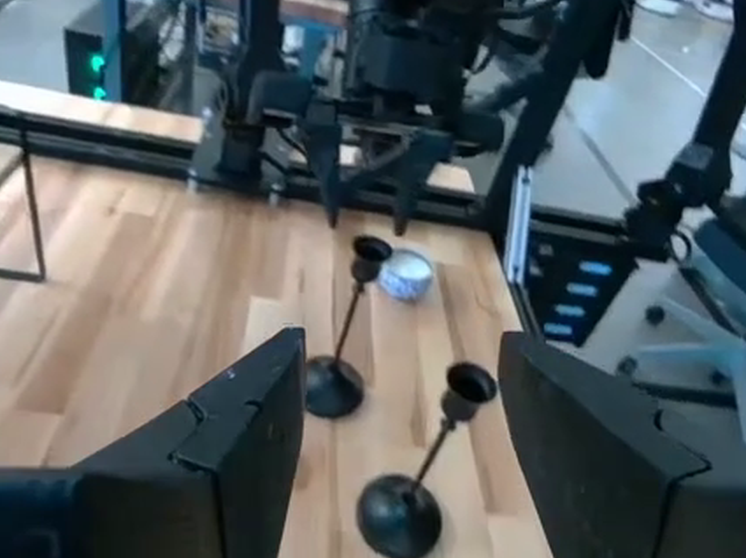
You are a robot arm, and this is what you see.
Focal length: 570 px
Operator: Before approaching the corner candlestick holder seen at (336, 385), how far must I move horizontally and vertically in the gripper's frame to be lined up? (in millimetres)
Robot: 27 mm to the left and 226 mm down
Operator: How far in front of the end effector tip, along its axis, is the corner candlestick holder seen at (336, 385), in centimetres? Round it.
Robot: About 36 cm
